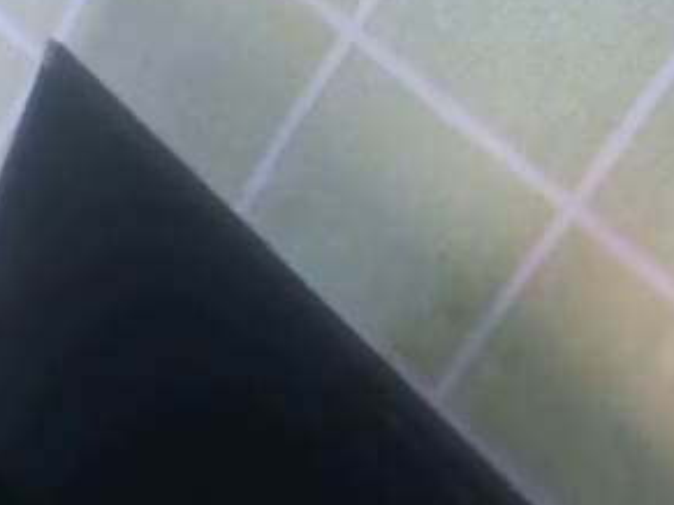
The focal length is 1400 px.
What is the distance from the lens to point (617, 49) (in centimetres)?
23.0

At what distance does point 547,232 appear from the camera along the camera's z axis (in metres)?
0.235

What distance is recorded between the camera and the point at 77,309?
21.0 centimetres

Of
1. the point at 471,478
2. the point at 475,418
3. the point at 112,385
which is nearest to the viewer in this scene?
the point at 471,478

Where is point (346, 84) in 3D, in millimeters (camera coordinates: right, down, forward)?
(2, -30, 255)

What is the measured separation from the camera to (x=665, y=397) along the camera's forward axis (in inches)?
8.72

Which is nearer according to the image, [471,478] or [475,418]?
[471,478]

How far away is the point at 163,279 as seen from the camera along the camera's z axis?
199 millimetres

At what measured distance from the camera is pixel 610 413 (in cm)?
22.6

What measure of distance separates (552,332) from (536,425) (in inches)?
0.63

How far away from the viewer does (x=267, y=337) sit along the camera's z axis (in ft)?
0.623

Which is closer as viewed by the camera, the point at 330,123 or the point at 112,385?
the point at 112,385

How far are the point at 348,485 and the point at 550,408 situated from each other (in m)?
0.058

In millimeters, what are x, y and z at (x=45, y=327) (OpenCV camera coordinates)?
(-43, 11, 215)

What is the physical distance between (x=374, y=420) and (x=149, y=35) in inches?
4.73

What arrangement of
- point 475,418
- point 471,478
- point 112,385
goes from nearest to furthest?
point 471,478, point 112,385, point 475,418

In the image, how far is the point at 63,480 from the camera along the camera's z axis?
0.220 metres

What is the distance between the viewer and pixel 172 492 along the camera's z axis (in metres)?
0.206

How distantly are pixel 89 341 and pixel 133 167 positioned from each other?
1.11 inches

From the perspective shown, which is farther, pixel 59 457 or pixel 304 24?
pixel 304 24

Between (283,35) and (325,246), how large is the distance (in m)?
0.039

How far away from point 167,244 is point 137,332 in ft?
0.049

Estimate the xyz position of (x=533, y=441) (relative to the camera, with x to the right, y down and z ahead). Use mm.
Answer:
(33, 32, 234)
